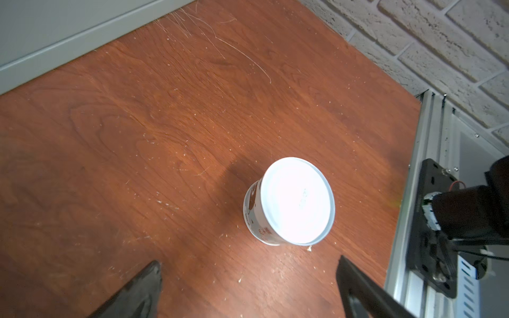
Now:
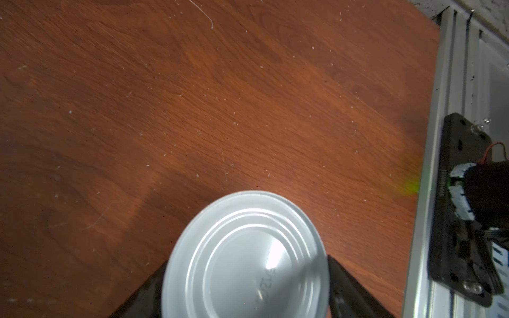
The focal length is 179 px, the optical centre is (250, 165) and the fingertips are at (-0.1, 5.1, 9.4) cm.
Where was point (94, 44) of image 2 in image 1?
[209, 83]
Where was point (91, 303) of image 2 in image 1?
[194, 215]
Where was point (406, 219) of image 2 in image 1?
[390, 222]
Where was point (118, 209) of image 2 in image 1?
[213, 169]
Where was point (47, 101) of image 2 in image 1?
[185, 107]
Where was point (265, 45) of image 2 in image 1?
[300, 96]
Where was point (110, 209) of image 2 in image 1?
[209, 168]
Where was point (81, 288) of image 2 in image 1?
[191, 205]
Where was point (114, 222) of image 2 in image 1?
[210, 175]
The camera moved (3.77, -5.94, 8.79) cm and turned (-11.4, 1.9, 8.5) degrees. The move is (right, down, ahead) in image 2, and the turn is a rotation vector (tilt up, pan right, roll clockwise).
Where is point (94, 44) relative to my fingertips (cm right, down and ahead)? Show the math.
Match in image 1: (209, 83)
Lens distortion: small
With the camera's turn undone = (209, 83) rotated by (11.4, -1.9, -8.5) degrees = (181, 43)
Shift in x = 181 - 94 = 87 px
Pixels from centre = 181 - 250 = -69 px
Depth = (focal length * move right - pixels from centre * move ahead) / shift = (179 * 3.77 - (-69) * 8.79) / 87 = (674.83 - (-606.51)) / 87 = 1281.34 / 87 = 14.7 cm
Right of the camera ≈ -12.8 cm
Down from the camera ≈ -9.4 cm
From the fingertips = (right, down, depth) - fingertips = (-12.8, -9.4, 14.7) - (-0.1, 5.1, 9.4) = (-12.7, -14.5, 5.3) cm
Between the fingers? no
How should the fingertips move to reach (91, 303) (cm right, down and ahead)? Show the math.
Match in image 1: (194, 215)
Lens distortion: small
With the camera's turn undone = (194, 215) rotated by (11.4, -1.9, -8.5) degrees = (195, 186)
Shift in y = 186 - 303 = -117 px
Pixels from centre = 186 - 165 = 21 px
Depth = (focal length * move down - pixels from centre * move ahead) / shift = (179 * (-5.94) - 21 * 8.79) / (-117) = (-1063.26 - 184.59) / (-117) = -1247.85 / (-117) = 10.7 cm
Right of the camera ≈ -9.6 cm
Down from the camera ≈ 7.8 cm
From the fingertips = (right, down, depth) - fingertips = (-9.6, 7.8, 10.7) - (-0.1, 5.1, 9.4) = (-9.5, 2.7, 1.3) cm
Between the fingers? no
